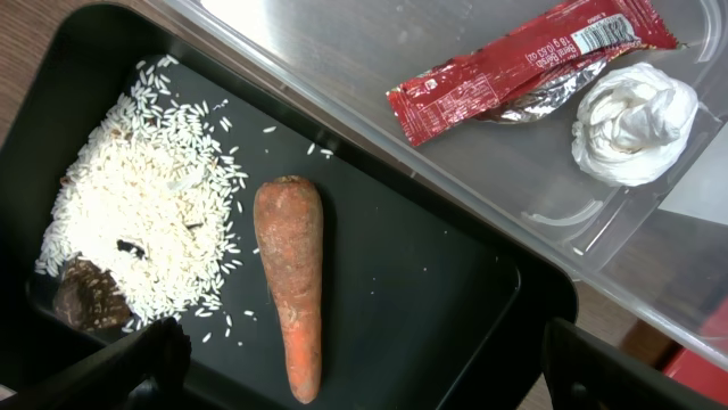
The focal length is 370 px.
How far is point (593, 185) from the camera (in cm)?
20.5
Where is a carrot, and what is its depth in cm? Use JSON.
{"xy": [287, 208], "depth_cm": 17.3}
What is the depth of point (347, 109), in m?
0.198
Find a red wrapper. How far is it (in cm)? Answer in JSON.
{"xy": [589, 30], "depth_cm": 17.1}
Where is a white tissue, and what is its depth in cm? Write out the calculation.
Location: (638, 108)
Edge pixels: (583, 99), (680, 152)
Size in pixels = √((680 − 583)² + (152 − 99)²) = 111 px
Real size ≈ 4.7 cm
Depth = focal length × real size ÷ size in pixels = 370 × 4.7 ÷ 111 = 15.7 cm
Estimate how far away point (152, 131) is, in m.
0.199
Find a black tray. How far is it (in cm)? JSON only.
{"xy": [444, 300], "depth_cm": 21.6}
